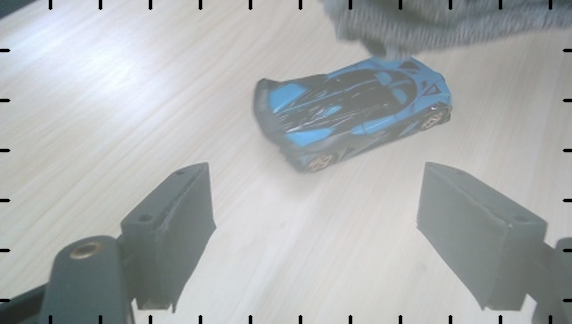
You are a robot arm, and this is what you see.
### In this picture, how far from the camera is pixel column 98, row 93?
about 24.6 cm

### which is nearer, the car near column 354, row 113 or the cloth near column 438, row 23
the cloth

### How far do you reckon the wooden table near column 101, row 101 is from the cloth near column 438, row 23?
about 24.8 cm

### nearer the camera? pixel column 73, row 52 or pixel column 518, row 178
pixel column 518, row 178

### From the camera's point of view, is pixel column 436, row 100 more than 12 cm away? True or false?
true

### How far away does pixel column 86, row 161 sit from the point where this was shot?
about 21.1 cm

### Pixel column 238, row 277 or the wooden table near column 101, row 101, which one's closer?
pixel column 238, row 277

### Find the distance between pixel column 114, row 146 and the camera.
about 21.8 cm

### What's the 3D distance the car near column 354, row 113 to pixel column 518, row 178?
about 12.3 cm

